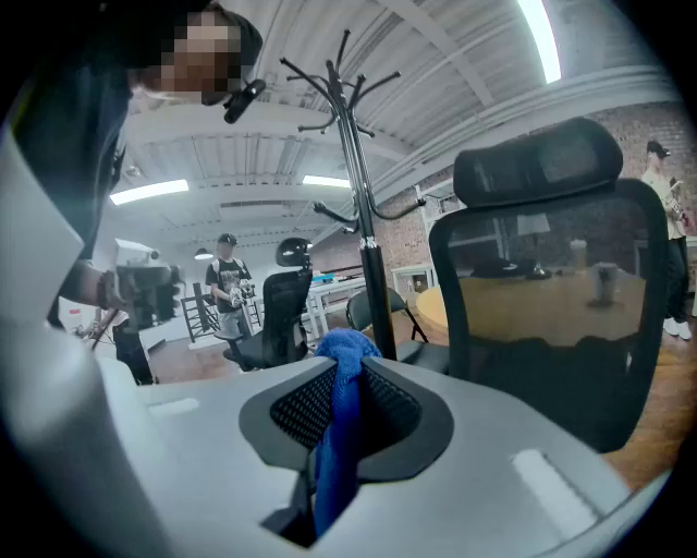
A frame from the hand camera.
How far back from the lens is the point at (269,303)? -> It's roughly 82 cm from the lens.
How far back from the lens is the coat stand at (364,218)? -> It's roughly 36 cm from the lens.
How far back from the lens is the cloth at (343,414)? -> It's roughly 9 cm from the lens.
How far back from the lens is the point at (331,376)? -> It's roughly 9 cm from the lens.
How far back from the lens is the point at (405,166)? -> It's roughly 217 cm from the lens.
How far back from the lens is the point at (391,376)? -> It's roughly 8 cm from the lens.
